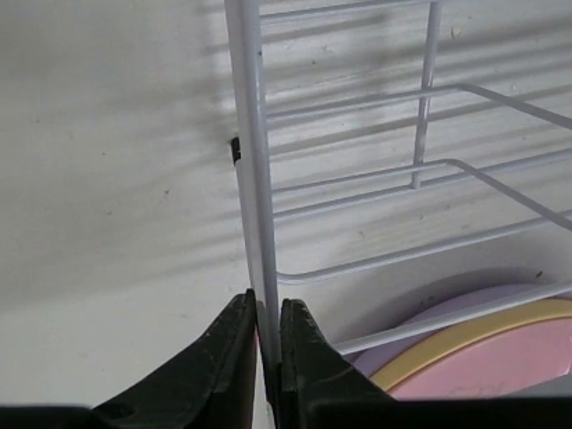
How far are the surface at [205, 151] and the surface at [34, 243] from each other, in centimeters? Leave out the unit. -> 7.1
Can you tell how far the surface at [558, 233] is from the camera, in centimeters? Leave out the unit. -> 29.1
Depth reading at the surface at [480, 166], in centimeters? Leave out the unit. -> 24.3
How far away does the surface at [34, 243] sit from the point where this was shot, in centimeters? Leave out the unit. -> 19.8
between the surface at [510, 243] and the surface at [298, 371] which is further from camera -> surface at [510, 243]
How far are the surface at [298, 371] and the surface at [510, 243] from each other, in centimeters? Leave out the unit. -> 22.5
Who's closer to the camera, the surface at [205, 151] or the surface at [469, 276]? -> surface at [205, 151]
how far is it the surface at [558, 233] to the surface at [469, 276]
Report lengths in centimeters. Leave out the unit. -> 5.4
